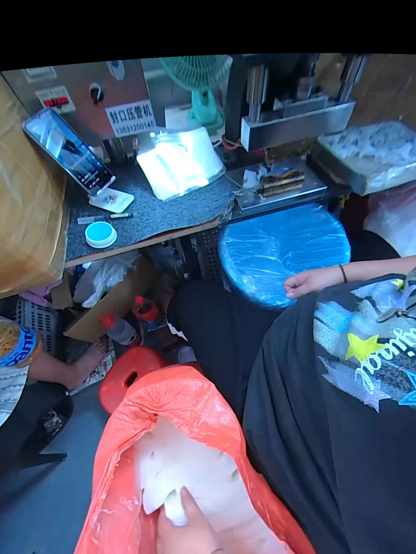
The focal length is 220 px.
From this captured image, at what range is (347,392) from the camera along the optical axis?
0.225 metres

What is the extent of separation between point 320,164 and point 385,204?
9.19 inches

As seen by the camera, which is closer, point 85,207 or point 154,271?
point 85,207

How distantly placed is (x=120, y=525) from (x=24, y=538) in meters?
0.722

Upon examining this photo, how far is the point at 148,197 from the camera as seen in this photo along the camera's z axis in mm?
584

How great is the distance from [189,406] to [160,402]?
2.18 inches

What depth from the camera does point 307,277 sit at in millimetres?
498

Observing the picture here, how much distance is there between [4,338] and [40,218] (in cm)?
29.2

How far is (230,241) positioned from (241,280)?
4.91 inches

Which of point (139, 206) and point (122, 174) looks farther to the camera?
point (122, 174)

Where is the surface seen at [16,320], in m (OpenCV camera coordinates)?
(-0.798, 0.181, 0.932)

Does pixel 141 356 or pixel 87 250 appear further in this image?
pixel 141 356

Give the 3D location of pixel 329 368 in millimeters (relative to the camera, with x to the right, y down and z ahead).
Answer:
(144, 109, 266)

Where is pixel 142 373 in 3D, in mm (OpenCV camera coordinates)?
(-257, 380, 881)

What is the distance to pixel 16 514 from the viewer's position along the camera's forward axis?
76.2 centimetres

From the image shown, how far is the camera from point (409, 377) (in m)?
0.188

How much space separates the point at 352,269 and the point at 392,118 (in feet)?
1.092

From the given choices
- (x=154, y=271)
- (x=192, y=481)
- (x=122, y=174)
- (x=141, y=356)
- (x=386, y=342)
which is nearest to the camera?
(x=386, y=342)

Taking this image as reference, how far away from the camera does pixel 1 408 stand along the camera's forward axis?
63.2 centimetres

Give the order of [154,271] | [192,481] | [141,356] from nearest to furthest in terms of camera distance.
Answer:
[192,481] → [141,356] → [154,271]

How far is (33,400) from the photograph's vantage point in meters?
0.922

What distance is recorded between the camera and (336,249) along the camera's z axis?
62.6 centimetres

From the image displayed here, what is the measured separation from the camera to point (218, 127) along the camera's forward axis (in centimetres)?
73.6
